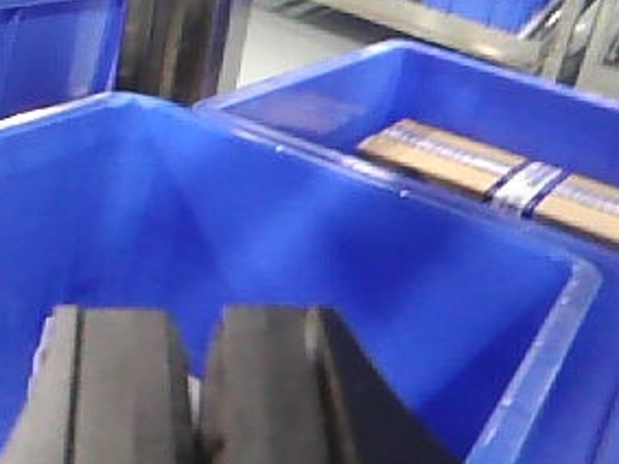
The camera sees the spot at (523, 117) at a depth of 109.0 centimetres.
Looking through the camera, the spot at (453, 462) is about 9.3 centimetres away.
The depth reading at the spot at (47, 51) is 97.1 centimetres.
